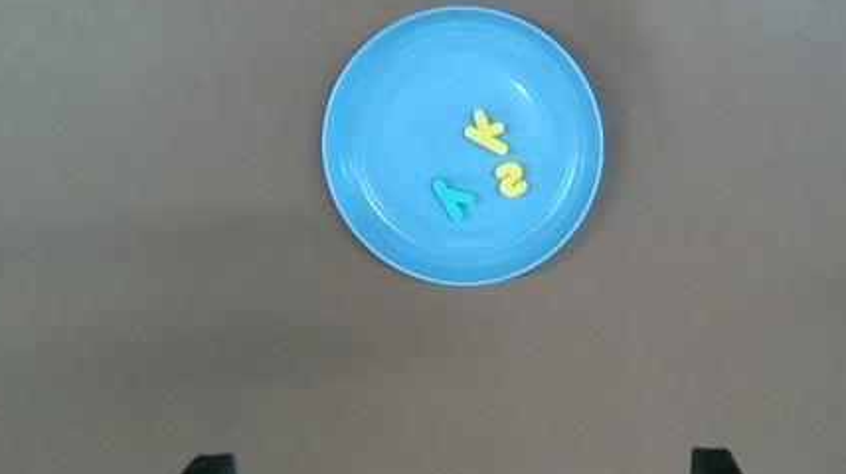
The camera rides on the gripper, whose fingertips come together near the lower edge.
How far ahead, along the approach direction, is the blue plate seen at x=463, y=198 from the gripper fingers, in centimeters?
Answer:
approximately 39.8 cm
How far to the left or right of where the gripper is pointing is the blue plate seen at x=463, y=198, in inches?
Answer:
left 1.1 in
